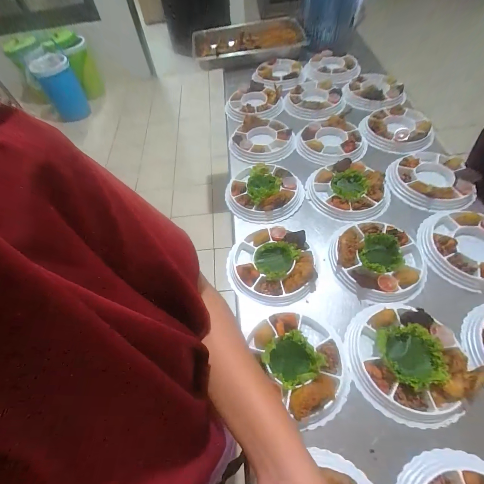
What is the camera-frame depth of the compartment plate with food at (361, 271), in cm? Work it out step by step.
Edges: (330, 263), (425, 263)
Physical size across the view ≈ 23.0 cm
Apparent size = 425 − 330 = 95 px
Focal length ≈ 260 px
Distance = focal length × physical size / apparent size = 260 × 23.0 / 95 = 62.9 cm
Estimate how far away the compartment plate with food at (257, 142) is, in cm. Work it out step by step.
Edges: (229, 140), (294, 140)
Physical size across the view ≈ 22.7 cm
Apparent size = 294 − 229 = 65 px
Distance = focal length × physical size / apparent size = 260 × 22.7 / 65 = 90.8 cm
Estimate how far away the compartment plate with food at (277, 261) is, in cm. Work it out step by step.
Edges: (226, 266), (316, 266)
Physical size across the view ≈ 21.9 cm
Apparent size = 316 − 226 = 90 px
Distance = focal length × physical size / apparent size = 260 × 21.9 / 90 = 63.3 cm
